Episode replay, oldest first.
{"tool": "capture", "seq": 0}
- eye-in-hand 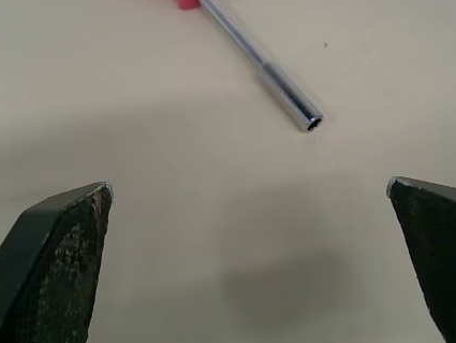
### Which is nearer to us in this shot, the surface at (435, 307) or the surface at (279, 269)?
the surface at (435, 307)

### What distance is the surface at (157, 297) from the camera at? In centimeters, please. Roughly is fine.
11 cm

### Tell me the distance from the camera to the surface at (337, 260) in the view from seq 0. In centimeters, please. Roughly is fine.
12 cm

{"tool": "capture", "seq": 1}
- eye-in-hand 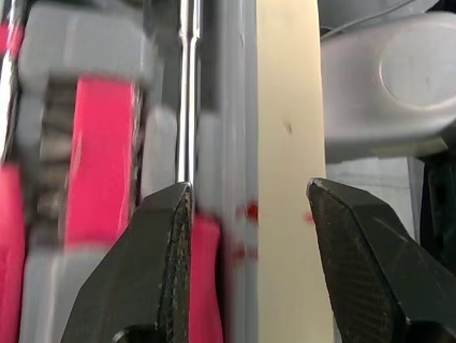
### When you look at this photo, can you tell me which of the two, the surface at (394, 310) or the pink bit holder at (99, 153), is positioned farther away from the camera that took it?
the pink bit holder at (99, 153)

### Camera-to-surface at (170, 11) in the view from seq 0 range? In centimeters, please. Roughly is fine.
17 cm

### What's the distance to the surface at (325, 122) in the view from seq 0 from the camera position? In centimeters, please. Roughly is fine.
15 cm

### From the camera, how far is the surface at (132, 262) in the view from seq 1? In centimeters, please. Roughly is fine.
7 cm

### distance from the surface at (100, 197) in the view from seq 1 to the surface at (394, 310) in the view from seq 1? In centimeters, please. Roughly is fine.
8 cm

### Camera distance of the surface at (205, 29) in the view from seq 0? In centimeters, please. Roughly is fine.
17 cm

